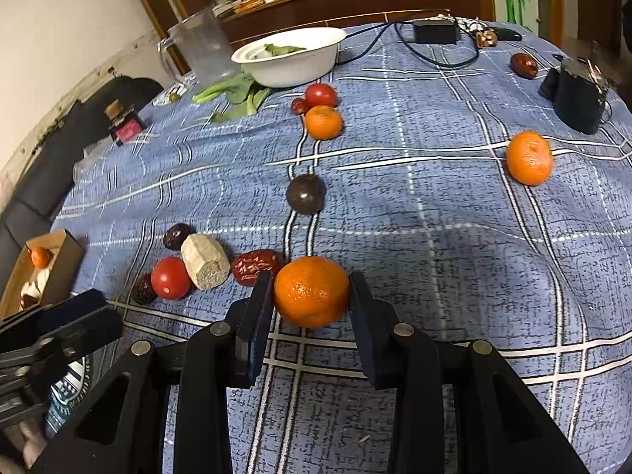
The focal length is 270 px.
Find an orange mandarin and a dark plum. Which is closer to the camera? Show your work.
Orange mandarin: at (311, 291), depth ≈ 10.1 cm
Dark plum: at (305, 192), depth ≈ 17.2 cm
Compare the depths: 10.1 < 17.2
Answer: orange mandarin
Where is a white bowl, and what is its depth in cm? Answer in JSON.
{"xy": [291, 55], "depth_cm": 25.8}
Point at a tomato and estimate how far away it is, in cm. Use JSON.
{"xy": [319, 95], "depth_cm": 24.7}
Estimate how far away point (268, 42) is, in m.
0.344
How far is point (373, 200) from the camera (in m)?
0.169
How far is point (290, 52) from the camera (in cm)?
31.4
